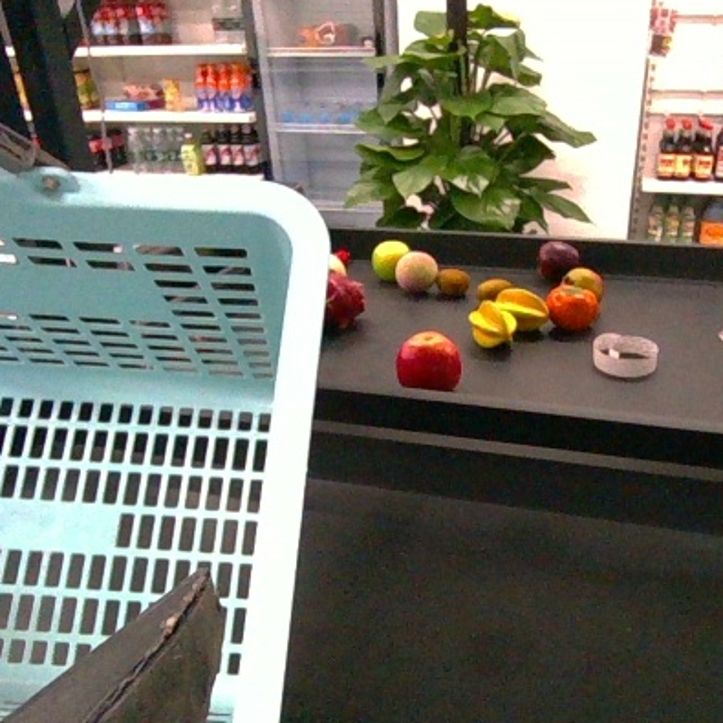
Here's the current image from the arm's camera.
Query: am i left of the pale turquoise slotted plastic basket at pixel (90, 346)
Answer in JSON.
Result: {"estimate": false}
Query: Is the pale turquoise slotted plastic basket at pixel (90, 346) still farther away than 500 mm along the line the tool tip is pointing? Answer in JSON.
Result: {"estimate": false}
